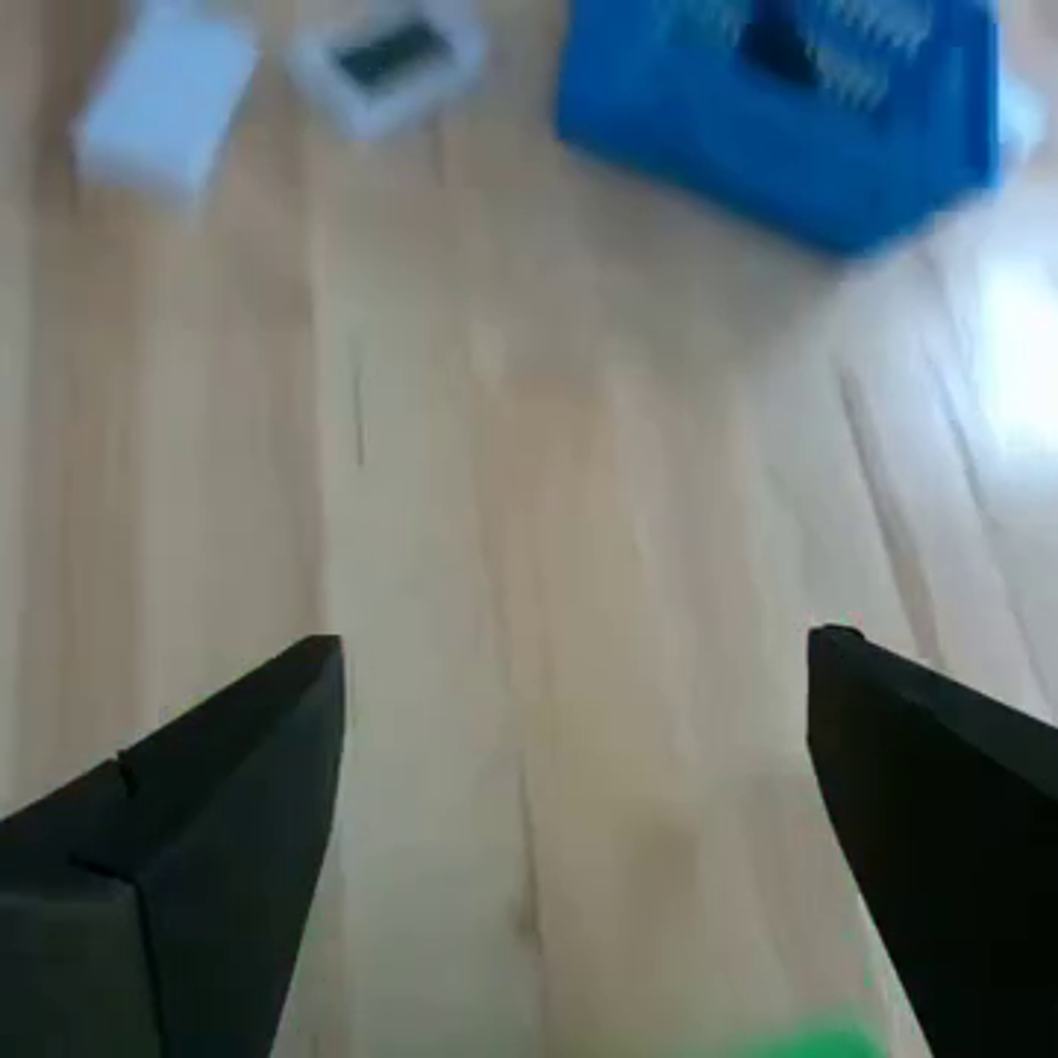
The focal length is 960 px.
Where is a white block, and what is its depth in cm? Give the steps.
Pixel: (163, 107)
Edges: (104, 75), (228, 127)
Span in pixels = √((228 - 104)² + (127 - 75)²) = 134 px
Physical span ≈ 3.7 cm
Distance = focal length · physical span / span in pixels = 960 · 3.7 / 134 = 26.5 cm
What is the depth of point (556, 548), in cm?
27.1
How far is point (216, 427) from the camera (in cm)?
25.4
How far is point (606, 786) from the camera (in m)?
0.248
